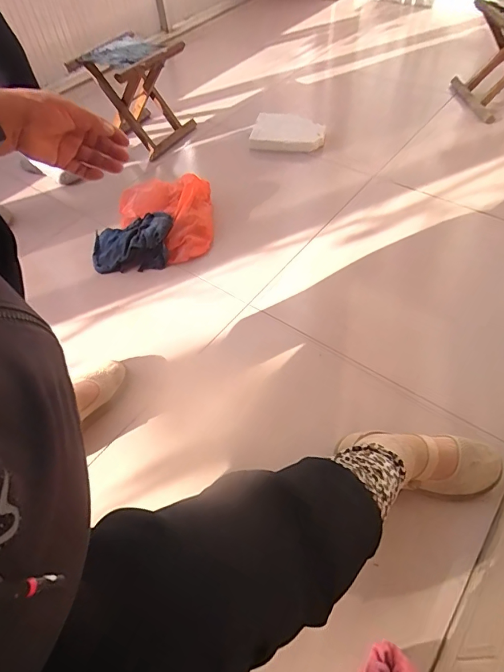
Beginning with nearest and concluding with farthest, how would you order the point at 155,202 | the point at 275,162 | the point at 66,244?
the point at 155,202, the point at 66,244, the point at 275,162

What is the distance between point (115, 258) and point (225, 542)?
88.9 cm

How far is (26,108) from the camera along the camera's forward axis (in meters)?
0.48

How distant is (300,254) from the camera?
112.5 centimetres

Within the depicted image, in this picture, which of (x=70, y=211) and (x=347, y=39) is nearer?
(x=70, y=211)

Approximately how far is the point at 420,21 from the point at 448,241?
1513 mm

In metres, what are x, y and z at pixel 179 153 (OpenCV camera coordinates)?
(-0.265, -0.671, 1.580)

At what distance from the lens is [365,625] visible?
61.1 cm

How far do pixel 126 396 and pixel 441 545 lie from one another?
0.61 m

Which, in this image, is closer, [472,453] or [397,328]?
[472,453]

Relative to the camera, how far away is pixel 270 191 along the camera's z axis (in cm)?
138.0

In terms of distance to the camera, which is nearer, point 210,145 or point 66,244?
point 66,244

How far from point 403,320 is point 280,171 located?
0.65 m

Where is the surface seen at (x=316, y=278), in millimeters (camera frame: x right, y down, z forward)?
(168, -152, 1128)

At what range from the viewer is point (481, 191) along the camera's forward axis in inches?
48.43

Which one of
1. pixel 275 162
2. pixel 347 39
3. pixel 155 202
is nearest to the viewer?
pixel 155 202

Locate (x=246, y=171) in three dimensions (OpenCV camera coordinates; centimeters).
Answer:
(-1.8, -55.7, 145.8)

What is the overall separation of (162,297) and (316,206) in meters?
0.63

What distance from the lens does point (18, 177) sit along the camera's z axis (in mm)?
1470

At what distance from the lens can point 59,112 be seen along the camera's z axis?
0.49 m

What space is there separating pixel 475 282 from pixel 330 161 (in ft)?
2.08

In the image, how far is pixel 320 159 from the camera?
4.815 feet

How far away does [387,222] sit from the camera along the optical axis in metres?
1.18
